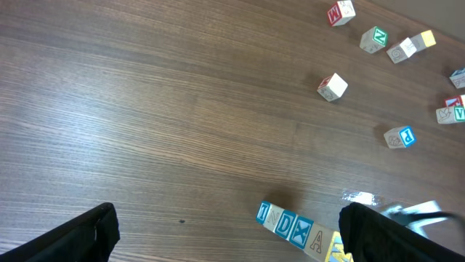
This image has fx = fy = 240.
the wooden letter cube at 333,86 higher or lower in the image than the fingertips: Higher.
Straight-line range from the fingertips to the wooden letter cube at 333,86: 337 mm.
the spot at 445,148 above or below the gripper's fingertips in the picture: Above.
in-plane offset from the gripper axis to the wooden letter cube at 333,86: 159 mm to the right and 27 mm down.
